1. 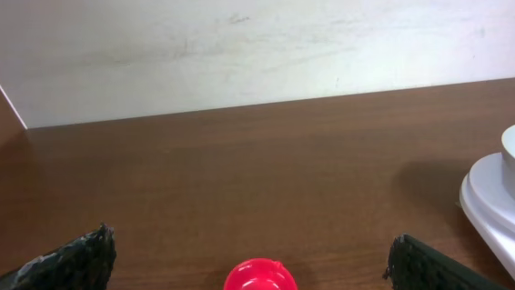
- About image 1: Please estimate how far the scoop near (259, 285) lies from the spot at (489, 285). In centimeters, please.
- 21.2 centimeters
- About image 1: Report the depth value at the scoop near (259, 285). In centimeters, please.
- 24.9 centimeters
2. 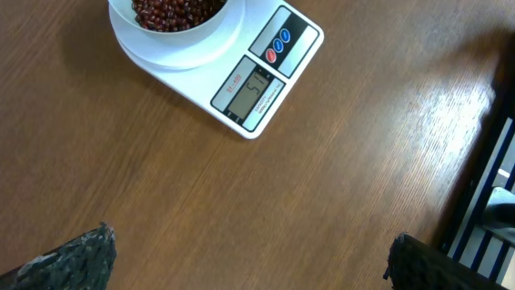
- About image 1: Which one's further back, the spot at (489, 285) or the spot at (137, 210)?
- the spot at (137, 210)
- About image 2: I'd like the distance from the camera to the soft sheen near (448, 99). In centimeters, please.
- 34.4 centimeters
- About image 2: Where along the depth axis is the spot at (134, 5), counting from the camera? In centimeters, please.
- 29.6 centimeters
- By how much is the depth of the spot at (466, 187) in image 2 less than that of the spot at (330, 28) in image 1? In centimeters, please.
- 22.2 centimeters
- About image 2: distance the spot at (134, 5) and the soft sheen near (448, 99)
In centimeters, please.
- 36.2 centimeters
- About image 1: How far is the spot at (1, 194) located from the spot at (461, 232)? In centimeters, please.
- 61.0 centimeters
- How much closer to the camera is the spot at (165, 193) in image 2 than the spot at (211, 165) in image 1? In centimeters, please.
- 13.0 centimeters
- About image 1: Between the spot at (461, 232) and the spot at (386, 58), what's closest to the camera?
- the spot at (461, 232)
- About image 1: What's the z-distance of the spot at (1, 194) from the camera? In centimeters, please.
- 44.2 centimeters
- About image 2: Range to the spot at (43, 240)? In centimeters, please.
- 30.3 centimeters
